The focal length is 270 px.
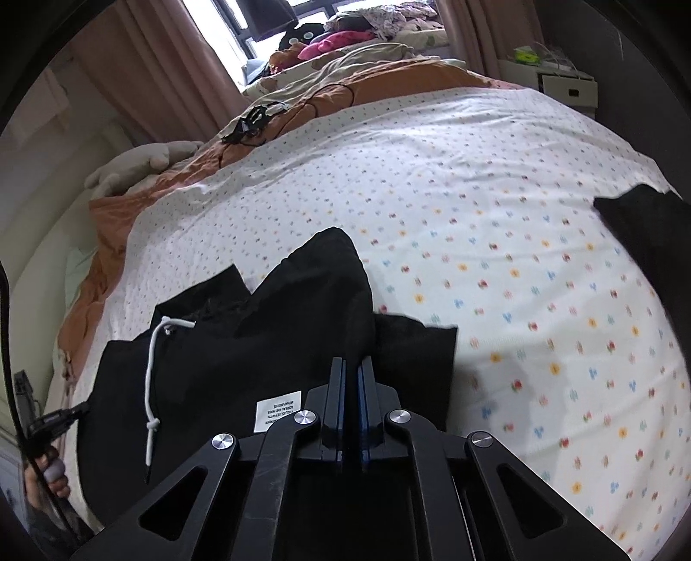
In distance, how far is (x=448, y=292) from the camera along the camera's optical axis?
0.20 metres

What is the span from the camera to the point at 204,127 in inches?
45.08

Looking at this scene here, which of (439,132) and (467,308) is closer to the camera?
(467,308)

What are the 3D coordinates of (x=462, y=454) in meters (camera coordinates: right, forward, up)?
(0.033, 0.063, -0.047)

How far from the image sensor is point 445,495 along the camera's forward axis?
45mm

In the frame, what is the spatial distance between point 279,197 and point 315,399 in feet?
1.36

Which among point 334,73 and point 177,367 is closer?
point 177,367

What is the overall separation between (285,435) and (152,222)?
889 millimetres

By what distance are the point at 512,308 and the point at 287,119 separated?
65.7 centimetres

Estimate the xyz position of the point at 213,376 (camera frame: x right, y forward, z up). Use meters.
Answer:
(-0.104, 0.177, -0.061)

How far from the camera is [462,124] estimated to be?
1.208 feet

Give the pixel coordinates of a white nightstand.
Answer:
(566,86)

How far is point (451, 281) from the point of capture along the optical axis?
0.21 metres

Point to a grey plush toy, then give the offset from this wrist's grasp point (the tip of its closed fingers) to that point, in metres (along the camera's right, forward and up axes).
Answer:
(143, 164), offset (-0.896, 0.652, 0.606)

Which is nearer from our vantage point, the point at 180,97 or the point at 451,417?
the point at 451,417

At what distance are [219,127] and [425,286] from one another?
1590 mm

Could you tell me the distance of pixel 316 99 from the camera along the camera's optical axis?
525mm

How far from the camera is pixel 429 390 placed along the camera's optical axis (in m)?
0.14

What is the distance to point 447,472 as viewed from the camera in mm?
53
